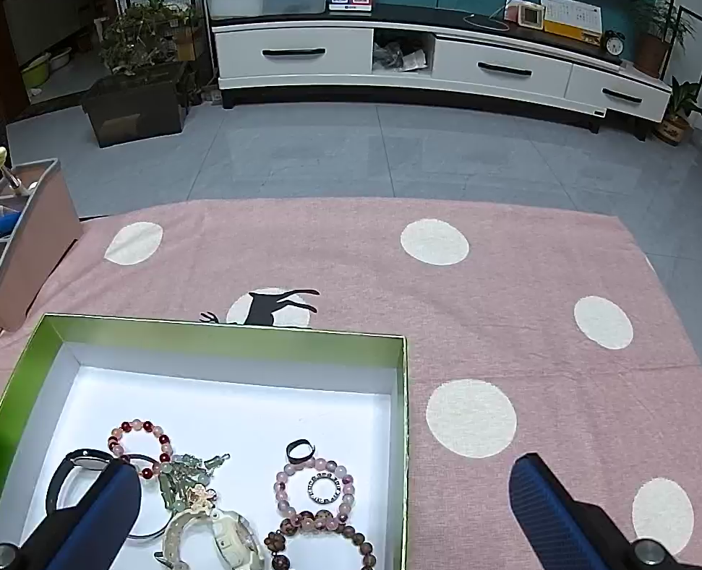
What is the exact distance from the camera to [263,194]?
4.275 ft

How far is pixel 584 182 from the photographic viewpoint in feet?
4.88

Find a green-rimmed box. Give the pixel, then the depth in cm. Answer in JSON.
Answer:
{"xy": [219, 332], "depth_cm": 29.0}

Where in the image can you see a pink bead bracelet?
[314,490]

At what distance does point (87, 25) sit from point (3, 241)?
3.62 metres

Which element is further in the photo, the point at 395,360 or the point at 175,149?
the point at 175,149

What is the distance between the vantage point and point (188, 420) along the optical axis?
1.026 feet

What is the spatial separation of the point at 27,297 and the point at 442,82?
1687 mm

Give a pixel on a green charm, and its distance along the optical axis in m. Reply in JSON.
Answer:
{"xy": [190, 472], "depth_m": 0.276}

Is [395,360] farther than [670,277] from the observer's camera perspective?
No

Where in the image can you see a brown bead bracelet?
[324, 551]

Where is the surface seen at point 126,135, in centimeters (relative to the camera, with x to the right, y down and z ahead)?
(-87.7, -62.0, 154.7)

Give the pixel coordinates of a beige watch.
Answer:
[212, 547]

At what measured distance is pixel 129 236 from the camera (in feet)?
1.50

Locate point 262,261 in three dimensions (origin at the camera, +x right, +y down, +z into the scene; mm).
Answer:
(-88, -25, 439)

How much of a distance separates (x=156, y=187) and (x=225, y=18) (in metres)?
0.73

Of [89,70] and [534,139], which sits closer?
[534,139]

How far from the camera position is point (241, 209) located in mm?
489

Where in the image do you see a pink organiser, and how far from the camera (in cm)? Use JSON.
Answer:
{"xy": [24, 233], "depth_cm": 36.6}

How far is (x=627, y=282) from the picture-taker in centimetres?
44.8

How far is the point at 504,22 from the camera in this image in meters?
1.64

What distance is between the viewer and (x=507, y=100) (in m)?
1.75

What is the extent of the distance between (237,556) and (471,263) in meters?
0.35
